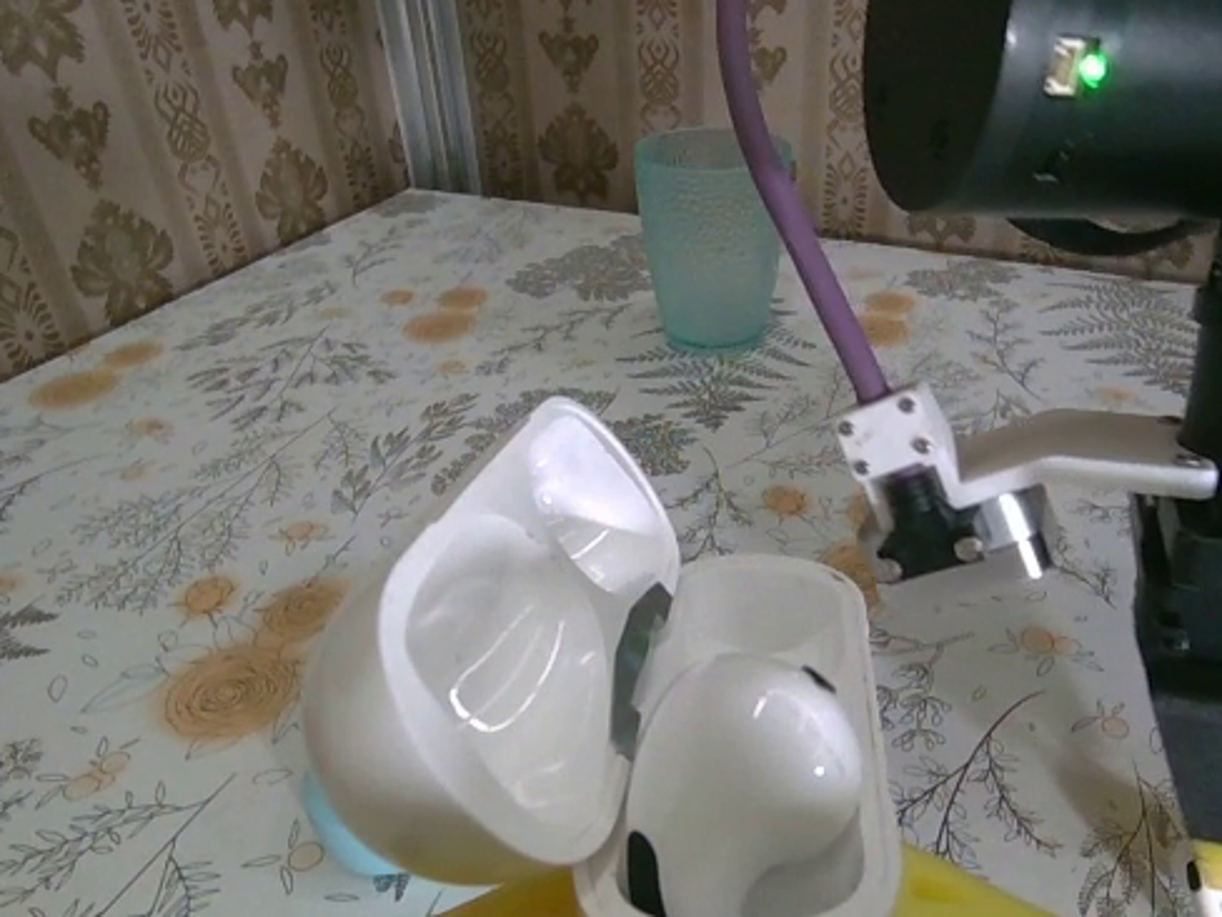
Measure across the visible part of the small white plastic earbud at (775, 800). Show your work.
Physical size ≈ 1.5 cm
Endpoints: (634, 772), (855, 816)
Size in pixels = √((855 - 634)² + (816 - 772)²) = 225 px
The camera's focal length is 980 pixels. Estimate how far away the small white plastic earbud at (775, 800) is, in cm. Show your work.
Depth = focal length × physical size / size in pixels = 980 × 1.5 / 225 = 6.5 cm
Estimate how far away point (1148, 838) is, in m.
0.267
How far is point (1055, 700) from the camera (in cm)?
30.9
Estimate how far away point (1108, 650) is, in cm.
32.7
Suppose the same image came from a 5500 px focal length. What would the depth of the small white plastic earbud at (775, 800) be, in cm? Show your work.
Depth = focal length × physical size / size in pixels = 5500 × 1.5 / 225 = 36.7 cm
